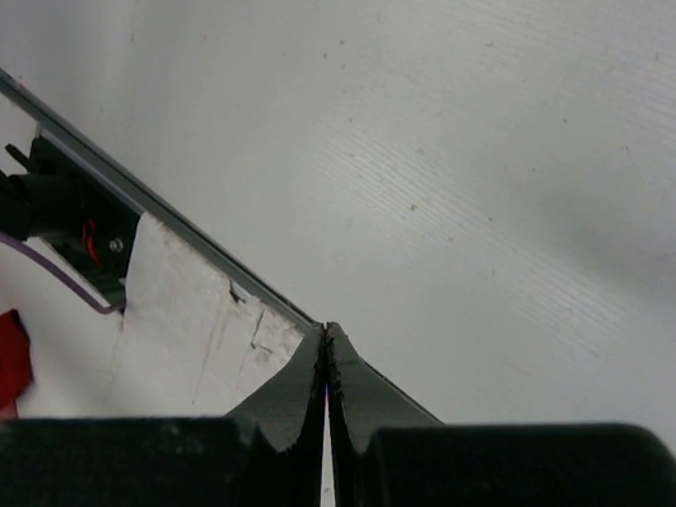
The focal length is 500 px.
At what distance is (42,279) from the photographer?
590 mm

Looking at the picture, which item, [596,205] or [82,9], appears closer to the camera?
[596,205]

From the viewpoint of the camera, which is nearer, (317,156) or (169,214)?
(317,156)

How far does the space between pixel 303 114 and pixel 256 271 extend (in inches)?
5.13

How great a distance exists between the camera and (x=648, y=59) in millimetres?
247

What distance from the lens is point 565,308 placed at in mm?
281

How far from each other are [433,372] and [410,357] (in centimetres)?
1.8

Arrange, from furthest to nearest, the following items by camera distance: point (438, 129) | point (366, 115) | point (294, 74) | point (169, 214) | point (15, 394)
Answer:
1. point (15, 394)
2. point (169, 214)
3. point (294, 74)
4. point (366, 115)
5. point (438, 129)

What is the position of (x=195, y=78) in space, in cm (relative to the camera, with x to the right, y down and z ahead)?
(-11.9, -14.6, 41.9)

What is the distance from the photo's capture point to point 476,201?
0.989 feet

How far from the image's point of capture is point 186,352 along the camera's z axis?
457 mm

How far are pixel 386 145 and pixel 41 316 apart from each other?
501mm

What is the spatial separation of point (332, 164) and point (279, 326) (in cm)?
13.2

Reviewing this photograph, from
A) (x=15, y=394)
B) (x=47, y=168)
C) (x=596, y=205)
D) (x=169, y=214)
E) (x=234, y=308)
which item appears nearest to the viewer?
(x=596, y=205)

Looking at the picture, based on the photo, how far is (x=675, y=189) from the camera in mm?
247

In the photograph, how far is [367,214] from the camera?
1.127ft

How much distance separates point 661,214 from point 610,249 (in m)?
0.029

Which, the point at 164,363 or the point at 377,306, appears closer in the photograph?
the point at 377,306

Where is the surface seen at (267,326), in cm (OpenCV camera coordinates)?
(-5.6, 5.8, 39.7)

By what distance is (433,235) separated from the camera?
0.319m

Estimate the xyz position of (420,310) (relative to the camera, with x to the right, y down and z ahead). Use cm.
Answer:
(5.4, 3.7, 33.0)

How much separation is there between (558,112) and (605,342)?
127mm

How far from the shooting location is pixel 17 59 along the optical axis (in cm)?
57.5
